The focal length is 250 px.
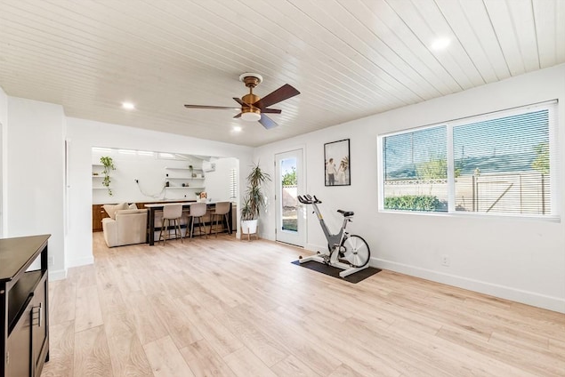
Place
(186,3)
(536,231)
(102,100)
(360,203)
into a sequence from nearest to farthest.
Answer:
(186,3), (536,231), (102,100), (360,203)

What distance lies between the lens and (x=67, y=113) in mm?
3819

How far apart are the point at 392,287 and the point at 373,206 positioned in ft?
4.27

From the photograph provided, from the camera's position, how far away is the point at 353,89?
9.67 feet

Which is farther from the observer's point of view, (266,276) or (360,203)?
(360,203)

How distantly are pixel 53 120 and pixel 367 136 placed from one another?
4.61 metres

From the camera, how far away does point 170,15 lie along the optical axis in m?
1.68

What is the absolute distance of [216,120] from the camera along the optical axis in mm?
4164

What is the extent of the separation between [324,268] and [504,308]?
209cm

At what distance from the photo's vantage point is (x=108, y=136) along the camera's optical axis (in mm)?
4439

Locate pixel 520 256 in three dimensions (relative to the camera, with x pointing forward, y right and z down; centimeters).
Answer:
(267, 257, 74)

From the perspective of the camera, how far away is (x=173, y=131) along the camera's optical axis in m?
4.92

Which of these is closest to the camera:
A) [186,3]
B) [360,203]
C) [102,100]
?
[186,3]

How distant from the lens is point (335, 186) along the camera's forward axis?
14.9ft

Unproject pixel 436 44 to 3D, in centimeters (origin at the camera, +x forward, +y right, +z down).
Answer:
(208, 130, -121)

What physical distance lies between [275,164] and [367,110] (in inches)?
108

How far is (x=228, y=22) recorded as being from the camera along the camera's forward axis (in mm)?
1760

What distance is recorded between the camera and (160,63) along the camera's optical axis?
229 centimetres

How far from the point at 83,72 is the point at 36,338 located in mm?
2369

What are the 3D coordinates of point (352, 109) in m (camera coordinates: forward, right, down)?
(3.69, 1.06, -1.18)

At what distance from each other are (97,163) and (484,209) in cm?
964

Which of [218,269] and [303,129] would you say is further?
[303,129]
